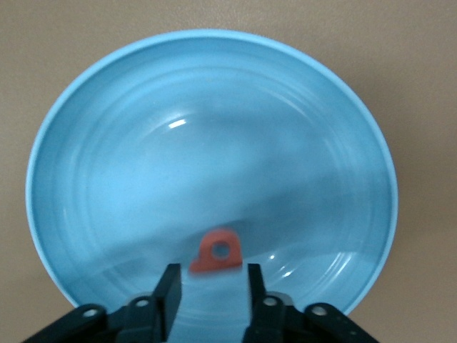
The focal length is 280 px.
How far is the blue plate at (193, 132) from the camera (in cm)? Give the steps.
Real span ≈ 18.7 cm
Edge pixels: (26, 186), (395, 186)
Span in the image = 395 − 26 = 369 px
Distance = focal length × real span ÷ span in the image = 280 × 18.7 ÷ 369 = 14.2 cm
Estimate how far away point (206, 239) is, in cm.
16.4
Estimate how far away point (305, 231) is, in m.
0.17
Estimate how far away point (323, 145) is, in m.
0.15
